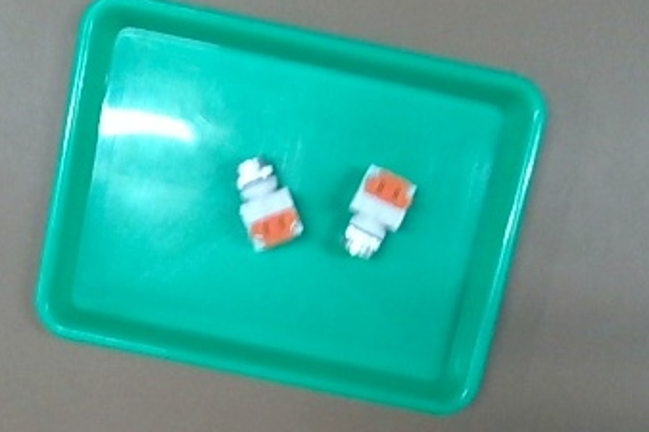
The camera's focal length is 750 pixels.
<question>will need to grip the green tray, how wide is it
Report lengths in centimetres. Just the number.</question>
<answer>33.5</answer>
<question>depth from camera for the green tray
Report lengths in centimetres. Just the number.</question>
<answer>55.2</answer>
